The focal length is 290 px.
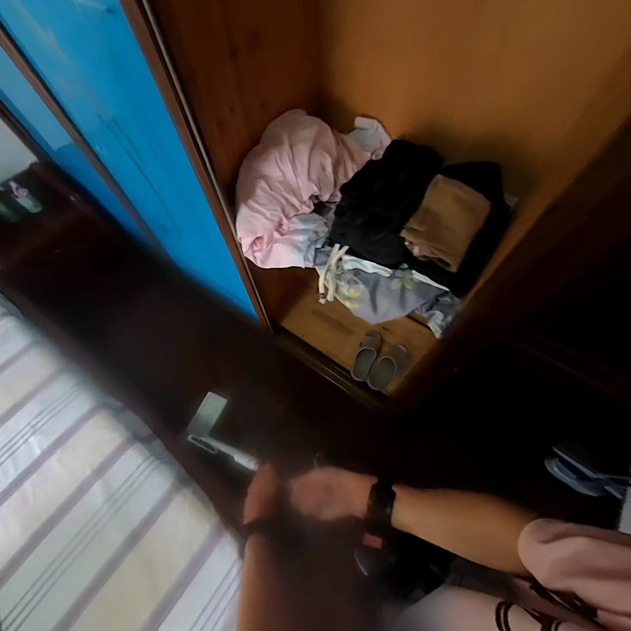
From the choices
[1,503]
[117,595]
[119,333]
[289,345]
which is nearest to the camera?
[117,595]

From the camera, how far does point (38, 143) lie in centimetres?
151.2

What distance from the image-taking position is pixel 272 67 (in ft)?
2.654

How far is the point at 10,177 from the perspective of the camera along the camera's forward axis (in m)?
1.507

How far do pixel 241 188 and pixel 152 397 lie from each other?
6.075 feet

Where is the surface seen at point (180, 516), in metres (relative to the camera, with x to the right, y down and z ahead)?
(-0.437, 0.652, 0.951)

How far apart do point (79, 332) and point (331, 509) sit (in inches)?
82.02

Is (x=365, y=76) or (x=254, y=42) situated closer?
(x=254, y=42)

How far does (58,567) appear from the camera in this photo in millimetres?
876

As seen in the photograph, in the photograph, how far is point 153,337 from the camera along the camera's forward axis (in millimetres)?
2110

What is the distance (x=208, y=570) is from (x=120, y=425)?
567 mm

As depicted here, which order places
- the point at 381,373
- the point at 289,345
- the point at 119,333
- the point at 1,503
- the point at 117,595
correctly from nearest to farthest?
the point at 117,595 < the point at 1,503 < the point at 381,373 < the point at 289,345 < the point at 119,333

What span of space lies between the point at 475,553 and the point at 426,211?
64.9cm

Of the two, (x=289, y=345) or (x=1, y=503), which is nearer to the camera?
(x=1, y=503)

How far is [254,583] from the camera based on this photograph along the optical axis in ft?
1.262

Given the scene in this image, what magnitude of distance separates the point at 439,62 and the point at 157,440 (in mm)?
1502

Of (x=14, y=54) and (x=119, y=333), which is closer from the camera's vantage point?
(x=14, y=54)

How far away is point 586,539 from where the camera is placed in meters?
0.293

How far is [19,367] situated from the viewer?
1.206 meters

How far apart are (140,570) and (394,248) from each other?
1.206 m

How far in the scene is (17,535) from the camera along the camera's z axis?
91.5cm

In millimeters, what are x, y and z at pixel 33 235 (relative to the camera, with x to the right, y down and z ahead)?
(-1574, -446, 1636)

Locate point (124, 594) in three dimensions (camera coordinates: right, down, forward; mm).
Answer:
(-564, 824, 865)
